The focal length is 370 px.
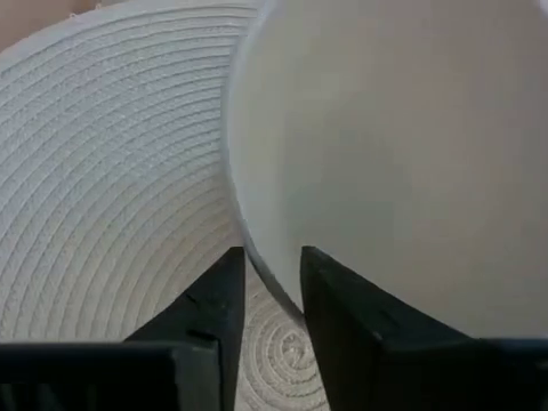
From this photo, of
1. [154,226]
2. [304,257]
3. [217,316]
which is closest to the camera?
[217,316]

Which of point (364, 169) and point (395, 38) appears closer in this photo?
point (395, 38)

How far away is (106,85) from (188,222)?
74 mm

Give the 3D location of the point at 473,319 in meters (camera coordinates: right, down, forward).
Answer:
(0.069, 0.039, 0.134)

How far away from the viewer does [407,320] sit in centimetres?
6.7

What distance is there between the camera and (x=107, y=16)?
0.565 feet

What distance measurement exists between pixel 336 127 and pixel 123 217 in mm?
101

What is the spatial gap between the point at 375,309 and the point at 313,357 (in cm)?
11.8

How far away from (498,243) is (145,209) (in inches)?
5.71

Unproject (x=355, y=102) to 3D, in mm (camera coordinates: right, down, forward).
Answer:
(34, -43, 160)

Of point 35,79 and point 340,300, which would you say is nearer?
point 340,300

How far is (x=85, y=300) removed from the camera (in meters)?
0.147

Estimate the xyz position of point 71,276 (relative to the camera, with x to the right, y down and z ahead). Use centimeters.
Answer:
(-8.3, 2.9, 14.7)

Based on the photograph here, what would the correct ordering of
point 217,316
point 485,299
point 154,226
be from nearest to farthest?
point 217,316 < point 485,299 < point 154,226

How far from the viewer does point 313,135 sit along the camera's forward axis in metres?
0.162

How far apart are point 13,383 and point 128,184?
13.8 cm

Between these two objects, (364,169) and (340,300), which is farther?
(364,169)

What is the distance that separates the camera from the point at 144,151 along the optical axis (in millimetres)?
168

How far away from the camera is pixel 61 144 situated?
0.511 ft

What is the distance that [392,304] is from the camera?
0.074 meters

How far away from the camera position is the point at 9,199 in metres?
0.145

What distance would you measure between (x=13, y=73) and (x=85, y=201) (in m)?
0.064

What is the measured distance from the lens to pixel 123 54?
0.571 feet
